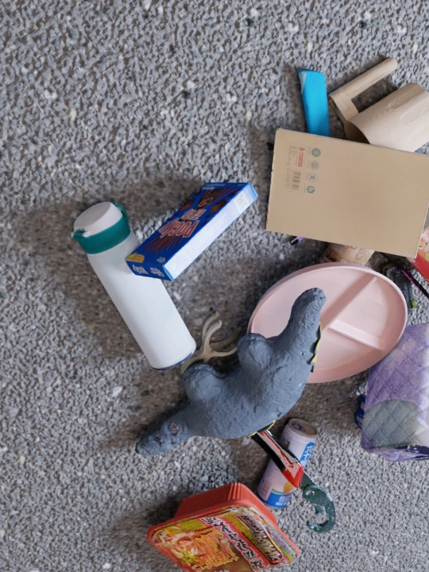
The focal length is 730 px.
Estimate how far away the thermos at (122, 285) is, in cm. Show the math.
Edges: (89, 207), (183, 362)
Physical span across the view ≈ 22.9 cm
Span in pixels = sqrt((183 - 89)^2 + (362 - 207)^2) = 181 px
Distance from the camera = focal length * physical span / span in pixels = 730 * 22.9 / 181 = 92.4 cm
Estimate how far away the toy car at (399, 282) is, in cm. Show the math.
Edges: (384, 262), (417, 306)
Physical span across the view ≈ 8.3 cm
Span in pixels = sqrt((417 - 384)^2 + (306 - 262)^2) = 55 px
Distance from the camera = focal length * physical span / span in pixels = 730 * 8.3 / 55 = 110.2 cm
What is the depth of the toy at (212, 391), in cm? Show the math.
Edges: (137, 452), (320, 332)
Physical span across the view ≈ 29.8 cm
Span in pixels = sqrt((320 - 137)^2 + (452 - 332)^2) = 219 px
Distance from the camera = focal length * physical span / span in pixels = 730 * 29.8 / 219 = 99.3 cm
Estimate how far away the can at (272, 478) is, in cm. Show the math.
Edges: (305, 420), (269, 508)
Physical span across the view ≈ 14.7 cm
Span in pixels = sqrt((305 - 269)^2 + (508 - 420)^2) = 95 px
Distance from the camera = focal length * physical span / span in pixels = 730 * 14.7 / 95 = 113.0 cm
